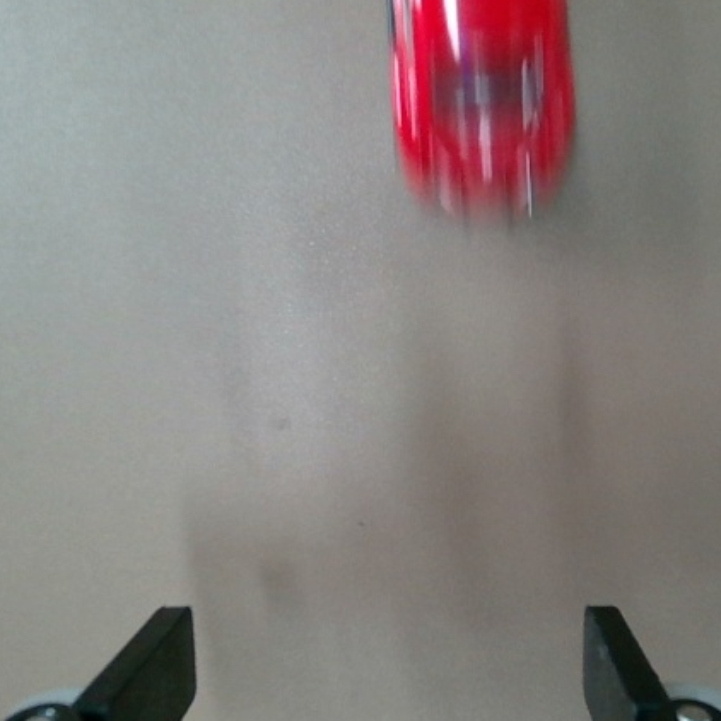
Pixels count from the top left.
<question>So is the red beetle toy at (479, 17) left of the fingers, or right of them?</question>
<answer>Right.</answer>
